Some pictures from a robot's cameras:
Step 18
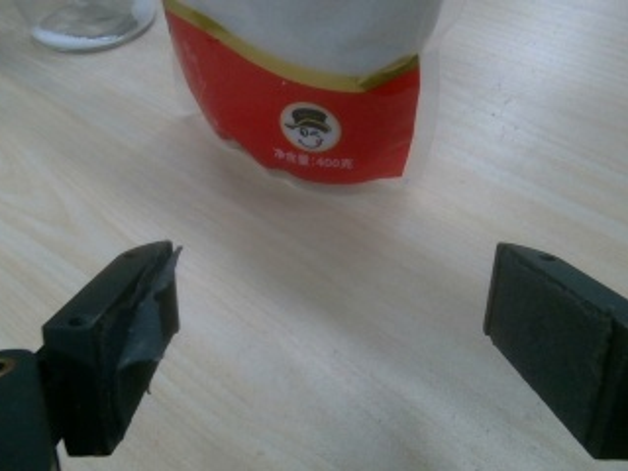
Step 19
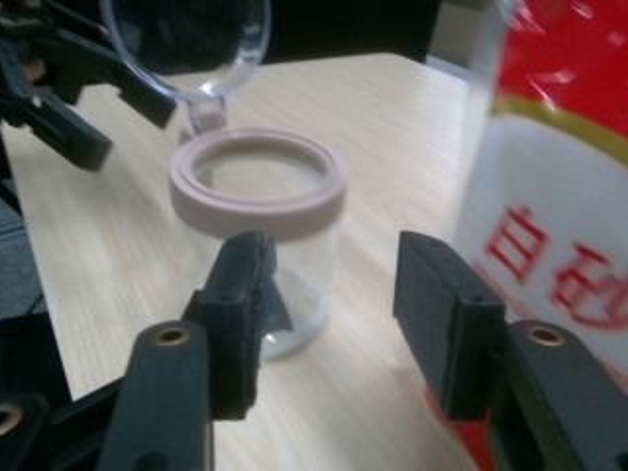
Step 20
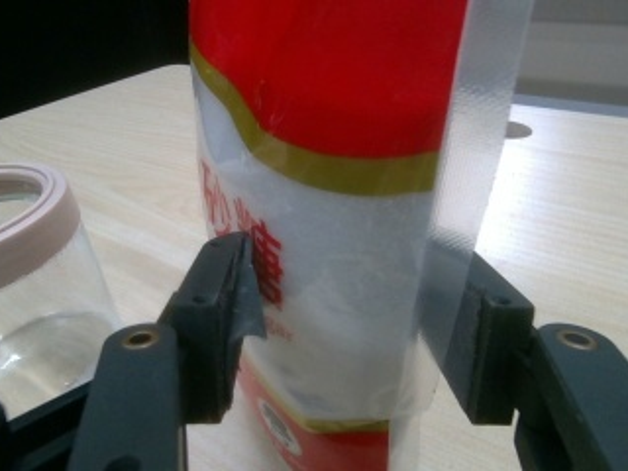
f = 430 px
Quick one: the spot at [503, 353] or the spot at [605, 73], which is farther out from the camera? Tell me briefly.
The spot at [605, 73] is the farther one.

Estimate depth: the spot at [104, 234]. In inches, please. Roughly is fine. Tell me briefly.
Maybe 12 inches.

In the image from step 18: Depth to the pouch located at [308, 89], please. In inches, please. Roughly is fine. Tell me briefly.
That's 5 inches.

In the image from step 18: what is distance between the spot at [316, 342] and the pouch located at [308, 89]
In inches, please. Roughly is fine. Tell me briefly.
About 3 inches.

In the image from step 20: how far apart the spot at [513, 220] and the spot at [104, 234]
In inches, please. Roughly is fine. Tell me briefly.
It's about 11 inches.

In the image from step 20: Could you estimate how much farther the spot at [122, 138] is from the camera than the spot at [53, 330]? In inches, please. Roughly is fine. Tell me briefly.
11 inches farther.

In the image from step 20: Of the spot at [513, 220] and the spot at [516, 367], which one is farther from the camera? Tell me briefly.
The spot at [513, 220].

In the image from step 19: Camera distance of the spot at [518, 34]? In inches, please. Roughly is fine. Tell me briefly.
Roughly 5 inches from the viewpoint.

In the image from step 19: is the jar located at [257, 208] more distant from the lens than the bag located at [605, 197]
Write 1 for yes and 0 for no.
1

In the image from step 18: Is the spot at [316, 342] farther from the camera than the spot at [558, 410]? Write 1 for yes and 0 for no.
1

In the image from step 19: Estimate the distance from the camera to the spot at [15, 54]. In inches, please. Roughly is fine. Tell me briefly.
The spot at [15, 54] sits about 9 inches away.

